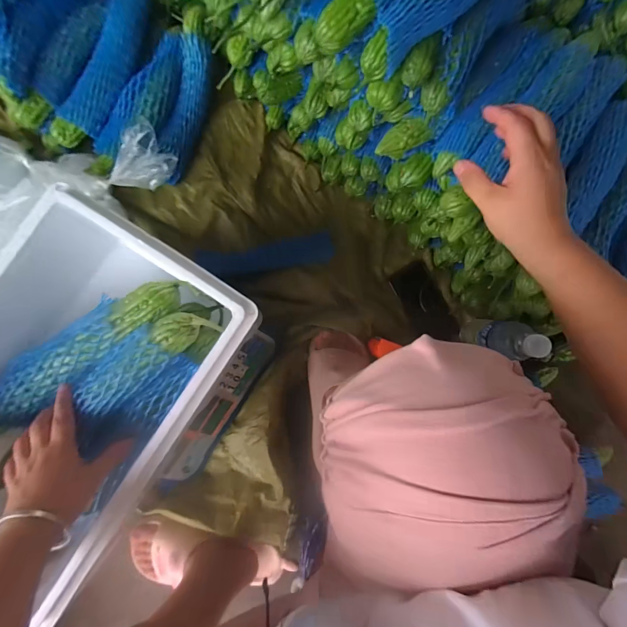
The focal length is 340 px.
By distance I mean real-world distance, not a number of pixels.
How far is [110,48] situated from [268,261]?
420 millimetres

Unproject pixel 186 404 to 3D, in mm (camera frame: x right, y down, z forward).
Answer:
(-135, 97, 364)

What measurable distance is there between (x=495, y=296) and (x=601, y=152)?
0.859 ft

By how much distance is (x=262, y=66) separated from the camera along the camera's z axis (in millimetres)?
602

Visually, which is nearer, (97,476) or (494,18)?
(97,476)

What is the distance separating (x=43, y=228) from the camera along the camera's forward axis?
0.385 metres

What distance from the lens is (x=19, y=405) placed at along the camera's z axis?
1.391ft

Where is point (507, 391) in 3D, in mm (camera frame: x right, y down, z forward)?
(112, 45, 198)

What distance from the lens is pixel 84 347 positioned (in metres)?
0.404

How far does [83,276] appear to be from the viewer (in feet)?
1.539

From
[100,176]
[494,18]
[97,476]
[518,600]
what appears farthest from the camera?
[100,176]

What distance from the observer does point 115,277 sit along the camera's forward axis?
51.6 centimetres

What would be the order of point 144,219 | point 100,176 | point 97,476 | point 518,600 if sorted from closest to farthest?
point 518,600
point 97,476
point 100,176
point 144,219

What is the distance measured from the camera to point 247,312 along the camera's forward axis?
0.379 m

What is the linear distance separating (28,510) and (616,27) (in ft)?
3.293

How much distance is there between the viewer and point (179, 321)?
37.7 centimetres

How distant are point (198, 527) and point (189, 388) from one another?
325 millimetres

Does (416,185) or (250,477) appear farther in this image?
(250,477)

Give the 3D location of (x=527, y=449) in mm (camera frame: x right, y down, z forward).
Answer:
(109, 69, 175)

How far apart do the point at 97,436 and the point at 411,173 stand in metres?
0.545

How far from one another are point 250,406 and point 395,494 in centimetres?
43.7

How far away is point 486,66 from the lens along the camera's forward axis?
48.3cm
